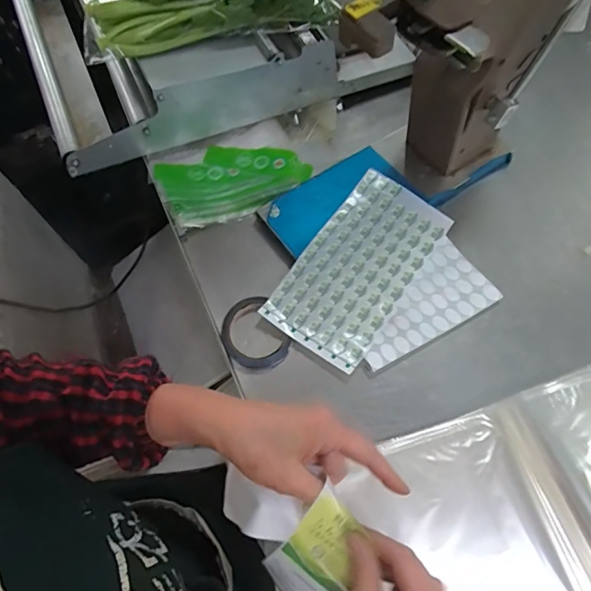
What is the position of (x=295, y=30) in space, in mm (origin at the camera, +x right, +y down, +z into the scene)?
(0, -376, 641)

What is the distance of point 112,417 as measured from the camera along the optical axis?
328mm

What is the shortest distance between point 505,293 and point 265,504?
1.448ft

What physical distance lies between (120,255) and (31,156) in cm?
37.5

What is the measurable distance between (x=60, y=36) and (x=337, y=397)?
67.3 centimetres

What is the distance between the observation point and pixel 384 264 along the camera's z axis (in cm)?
60.2

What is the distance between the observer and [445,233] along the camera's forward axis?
61.5 cm

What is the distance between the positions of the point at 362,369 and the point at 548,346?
0.242m

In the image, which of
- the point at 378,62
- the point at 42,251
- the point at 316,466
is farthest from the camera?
the point at 42,251

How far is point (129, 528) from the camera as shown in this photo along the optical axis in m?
0.338

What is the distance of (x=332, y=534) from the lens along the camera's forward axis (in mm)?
337

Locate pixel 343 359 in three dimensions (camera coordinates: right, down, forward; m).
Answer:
(0.058, 0.078, 0.549)

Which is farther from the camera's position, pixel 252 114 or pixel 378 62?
pixel 378 62

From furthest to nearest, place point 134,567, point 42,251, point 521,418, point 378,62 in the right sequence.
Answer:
point 42,251 > point 378,62 > point 521,418 > point 134,567

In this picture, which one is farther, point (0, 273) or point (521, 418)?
point (0, 273)

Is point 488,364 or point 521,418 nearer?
point 521,418

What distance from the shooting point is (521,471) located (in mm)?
477

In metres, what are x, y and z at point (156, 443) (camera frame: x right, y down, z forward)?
(-0.111, 0.118, 0.360)

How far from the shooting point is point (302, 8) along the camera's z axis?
0.645 metres

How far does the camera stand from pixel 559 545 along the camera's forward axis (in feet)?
1.464

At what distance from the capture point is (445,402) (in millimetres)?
540

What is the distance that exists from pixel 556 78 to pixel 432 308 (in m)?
0.466

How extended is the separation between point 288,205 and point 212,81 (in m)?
0.189
